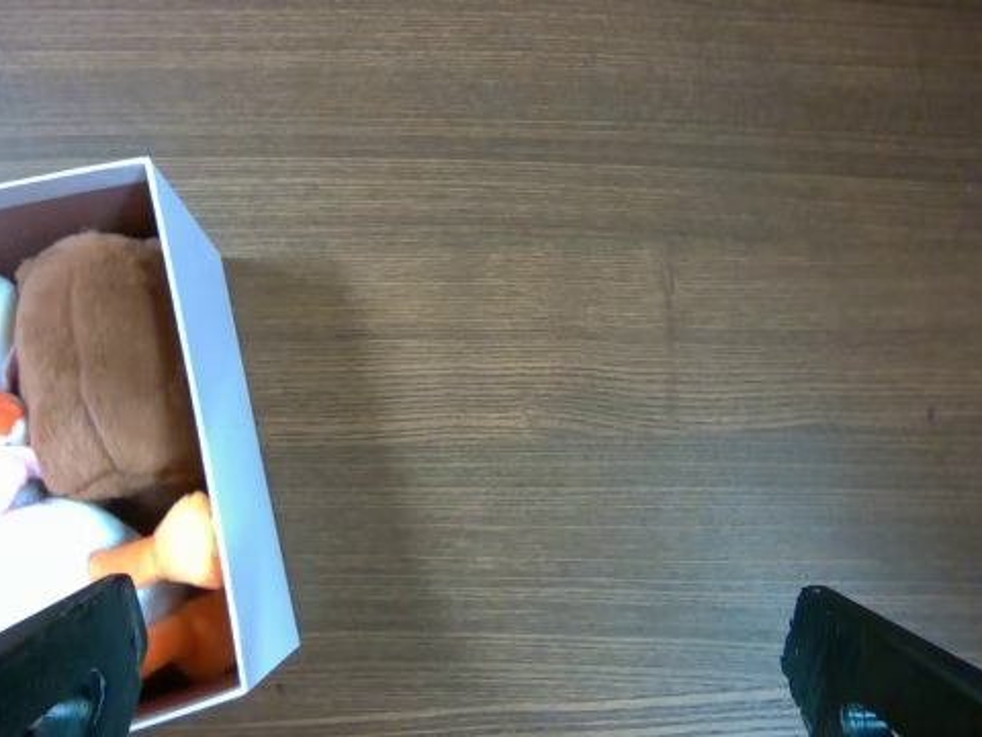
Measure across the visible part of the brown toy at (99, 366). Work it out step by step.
Actual span ≈ 9.7 cm
Opposite edges: (74, 236), (124, 494)
Span in the image = √((124 − 74)² + (494 − 236)²) = 263 px
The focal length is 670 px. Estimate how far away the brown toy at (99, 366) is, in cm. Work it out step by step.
Depth = focal length × actual span / span in the image = 670 × 9.7 / 263 = 24.7 cm
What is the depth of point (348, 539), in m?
0.302
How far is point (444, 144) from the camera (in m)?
0.355
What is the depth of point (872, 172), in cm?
37.1
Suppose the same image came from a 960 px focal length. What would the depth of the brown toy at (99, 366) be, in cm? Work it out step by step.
Depth = focal length × actual span / span in the image = 960 × 9.7 / 263 = 35.4 cm
